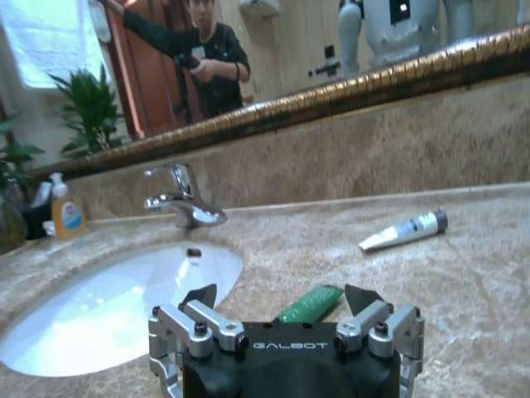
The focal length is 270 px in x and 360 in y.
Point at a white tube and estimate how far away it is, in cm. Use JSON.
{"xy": [427, 224], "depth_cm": 35.6}
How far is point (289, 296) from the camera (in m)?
0.327
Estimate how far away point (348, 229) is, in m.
0.440
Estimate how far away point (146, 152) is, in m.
0.765
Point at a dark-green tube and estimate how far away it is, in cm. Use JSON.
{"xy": [319, 300], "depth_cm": 27.6}
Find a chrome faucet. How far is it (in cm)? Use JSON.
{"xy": [201, 215], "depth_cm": 62.4}
